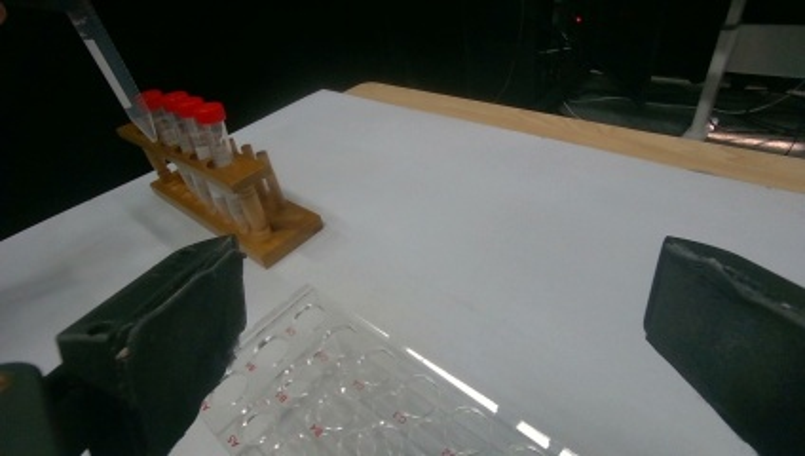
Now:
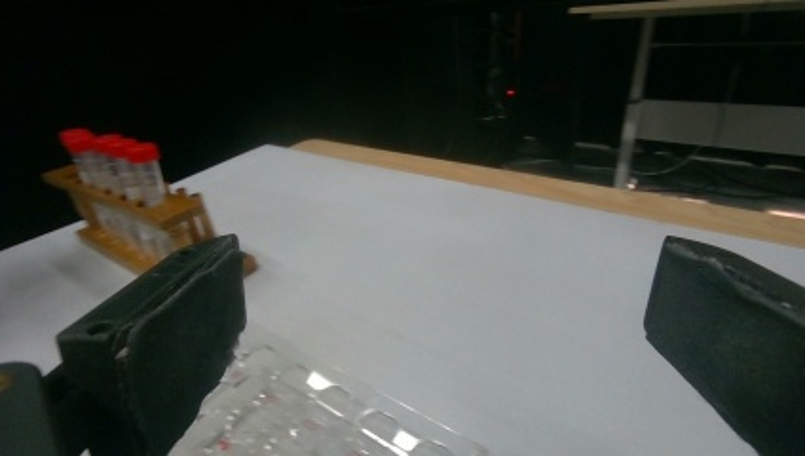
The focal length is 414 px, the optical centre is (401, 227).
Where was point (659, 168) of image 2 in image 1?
[749, 105]
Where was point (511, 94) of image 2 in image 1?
[579, 21]
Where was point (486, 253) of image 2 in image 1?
[559, 218]
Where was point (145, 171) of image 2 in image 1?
[212, 132]
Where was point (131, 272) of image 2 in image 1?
[202, 226]
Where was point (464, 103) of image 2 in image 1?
[526, 34]
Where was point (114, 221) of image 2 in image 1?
[185, 176]
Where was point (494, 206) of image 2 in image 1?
[567, 163]
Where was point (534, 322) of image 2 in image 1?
[612, 298]
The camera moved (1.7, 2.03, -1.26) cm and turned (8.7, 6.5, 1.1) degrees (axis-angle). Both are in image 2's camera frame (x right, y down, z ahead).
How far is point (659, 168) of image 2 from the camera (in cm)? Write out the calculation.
Same point in image 1: (749, 105)
Lens distortion: small
With the camera's turn undone = (749, 105) rotated by (-8.7, -6.5, -1.1) degrees = (665, 172)
Shift in x = 665 - 659 = 6 px, too small to triangulate
Depth: about 183.4 cm
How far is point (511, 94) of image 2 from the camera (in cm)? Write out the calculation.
Same point in image 1: (579, 21)
Lens distortion: small
With the camera's turn undone = (579, 21) rotated by (-8.7, -6.5, -1.1) degrees = (514, 98)
Shift in y = 98 - 94 = 4 px, too small to triangulate
Depth: about 210.0 cm
